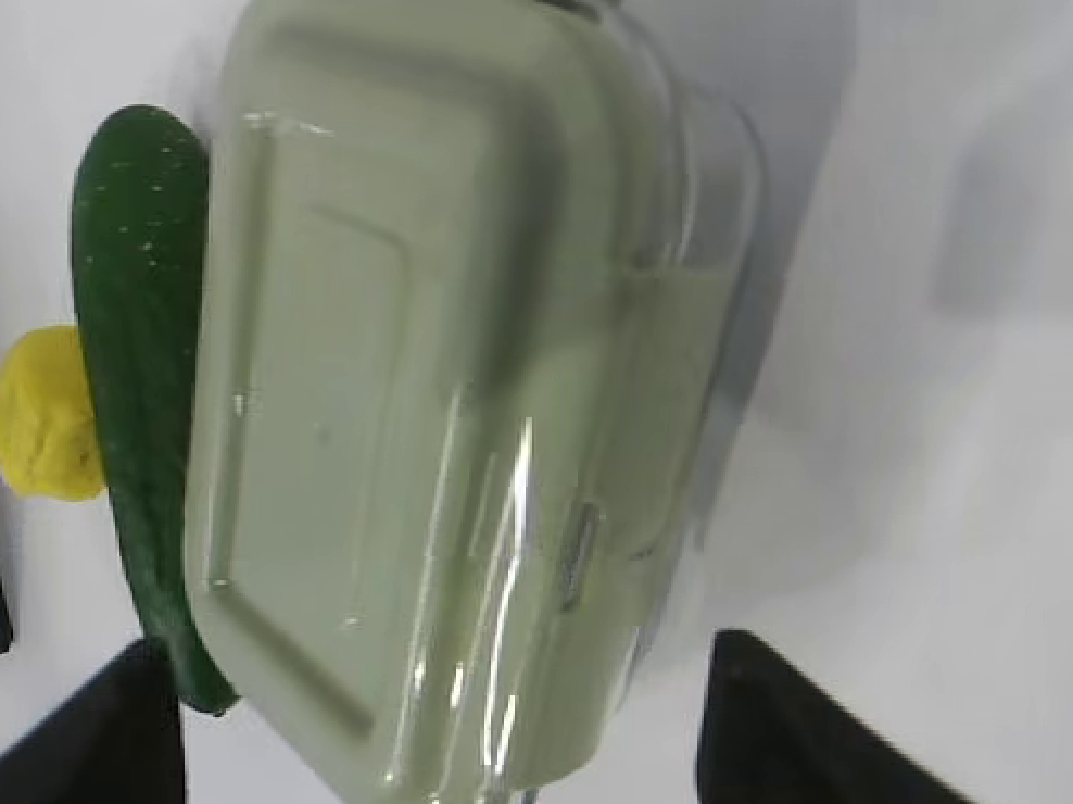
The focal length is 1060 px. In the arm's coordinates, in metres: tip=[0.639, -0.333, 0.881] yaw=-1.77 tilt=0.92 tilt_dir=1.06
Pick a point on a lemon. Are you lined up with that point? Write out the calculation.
Lemon: at (48, 422)
Spot straight below the gripper: (836, 575)
Error right in the picture ≈ -0.248 m
Error up in the picture ≈ 0.004 m
Picture right, in the arm's axes = (cos(yaw), sin(yaw)) = (cos(-1.77), sin(-1.77)) = (-0.198, -0.980)
Picture up, in the arm's axes = (-sin(yaw), cos(yaw)) = (0.980, -0.198)
Move = error right × picture right + error up × picture up = -0.248 × (-0.198, -0.980) + 0.004 × (0.980, -0.198) = (0.053, 0.242) m
Target = tip + move = (0.639, -0.333) + (0.053, 0.242) = (0.692, -0.091) m
Length of the move = √(0.053² + 0.242²) = 0.248 m
Lined up (within 0.02 m)? 0.248 ≥ 0.02, so no
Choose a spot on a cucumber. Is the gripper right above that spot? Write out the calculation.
Cucumber: at (148, 348)
Spot straight below the gripper: (836, 575)
Error right in the picture ≈ -0.174 m
Error up in the picture ≈ 0.031 m
Picture right, in the arm's axes = (cos(yaw), sin(yaw)) = (cos(-1.77), sin(-1.77)) = (-0.198, -0.980)
Picture up, in the arm's axes = (-sin(yaw), cos(yaw)) = (0.980, -0.198)
Move = error right × picture right + error up × picture up = -0.174 × (-0.198, -0.980) + 0.031 × (0.980, -0.198) = (0.065, 0.164) m
Target = tip + move = (0.639, -0.333) + (0.065, 0.164) = (0.704, -0.169) m
Length of the move = √(0.065² + 0.164²) = 0.176 m
Lined up (within 0.02 m)? 0.176 ≥ 0.02, so no
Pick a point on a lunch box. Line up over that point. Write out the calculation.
Lunch box: at (442, 413)
Spot straight below the gripper: (836, 575)
Error right in the picture ≈ -0.028 m
Error up in the picture ≈ 0.028 m
Picture right, in the arm's axes = (cos(yaw), sin(yaw)) = (cos(-1.77), sin(-1.77)) = (-0.198, -0.980)
Picture up, in the arm's axes = (-sin(yaw), cos(yaw)) = (0.980, -0.198)
Move = error right × picture right + error up × picture up = -0.028 × (-0.198, -0.980) + 0.028 × (0.980, -0.198) = (0.033, 0.022) m
Target = tip + move = (0.639, -0.333) + (0.033, 0.022) = (0.672, -0.311) m
Length of the move = √(0.033² + 0.022²) = 0.040 m
Lined up before the move (within 0.02 m)? 0.040 ≥ 0.02, so no
